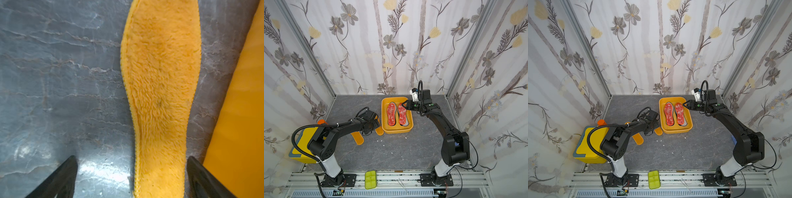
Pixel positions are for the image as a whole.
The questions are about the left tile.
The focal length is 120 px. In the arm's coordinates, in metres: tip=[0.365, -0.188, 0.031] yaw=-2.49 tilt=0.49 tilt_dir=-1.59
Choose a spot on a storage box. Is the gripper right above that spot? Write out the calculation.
Storage box: at (255, 100)
Going straight down, the gripper lands at: (128, 152)
Gap right in the picture ≈ 0.103 m
Gap up in the picture ≈ 0.045 m
Picture right, in the arm's axes = (cos(yaw), sin(yaw)) = (cos(-2.49), sin(-2.49)) = (-0.795, -0.606)
Picture up, in the arm's axes = (-sin(yaw), cos(yaw)) = (0.606, -0.795)
Move = gap right * picture right + gap up * picture up = 0.103 * (-0.795, -0.606) + 0.045 * (0.606, -0.795) = (-0.055, -0.098) m
Target = tip + move = (0.365, -0.188) + (-0.055, -0.098) = (0.310, -0.286) m
Distance to move = sqrt((-0.055)^2 + (-0.098)^2) = 0.112 m
Lined up (within 0.02 m)? 0.112 >= 0.02, so no
